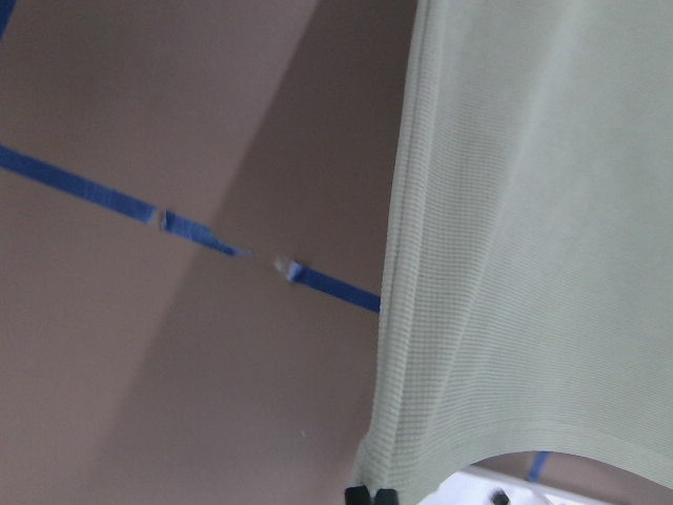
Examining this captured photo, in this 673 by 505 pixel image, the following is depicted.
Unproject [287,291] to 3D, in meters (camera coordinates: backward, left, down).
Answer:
(-0.274, 0.028, 0.020)

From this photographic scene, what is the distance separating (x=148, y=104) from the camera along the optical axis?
9.32 inches

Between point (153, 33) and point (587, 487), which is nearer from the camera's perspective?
point (153, 33)

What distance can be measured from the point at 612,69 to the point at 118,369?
0.333 m

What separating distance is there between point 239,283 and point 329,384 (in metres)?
0.083

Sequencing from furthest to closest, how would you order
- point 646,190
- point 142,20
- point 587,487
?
point 587,487
point 646,190
point 142,20

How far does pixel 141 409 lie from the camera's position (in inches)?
10.48

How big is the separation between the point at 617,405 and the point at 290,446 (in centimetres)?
21.9

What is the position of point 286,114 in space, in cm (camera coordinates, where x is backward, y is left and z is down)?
(-25.5, 2.6, -7.4)

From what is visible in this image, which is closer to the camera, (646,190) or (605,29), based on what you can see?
(605,29)

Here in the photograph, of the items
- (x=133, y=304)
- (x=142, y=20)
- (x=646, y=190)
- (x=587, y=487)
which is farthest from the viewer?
(x=587, y=487)

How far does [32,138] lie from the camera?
0.226 metres

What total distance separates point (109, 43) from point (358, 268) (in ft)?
0.552

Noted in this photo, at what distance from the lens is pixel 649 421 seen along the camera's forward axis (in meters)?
0.333

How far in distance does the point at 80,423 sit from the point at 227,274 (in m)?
0.111

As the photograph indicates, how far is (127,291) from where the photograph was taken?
251 mm

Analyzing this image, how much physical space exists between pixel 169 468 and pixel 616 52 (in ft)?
1.178

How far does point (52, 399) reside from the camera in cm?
25.3

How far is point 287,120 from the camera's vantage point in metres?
0.255

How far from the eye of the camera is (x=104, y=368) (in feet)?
0.842

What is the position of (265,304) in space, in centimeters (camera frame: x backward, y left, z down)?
(-27.2, 4.0, 2.7)

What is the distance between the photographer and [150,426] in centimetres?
27.0

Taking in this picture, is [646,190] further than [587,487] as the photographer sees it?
No
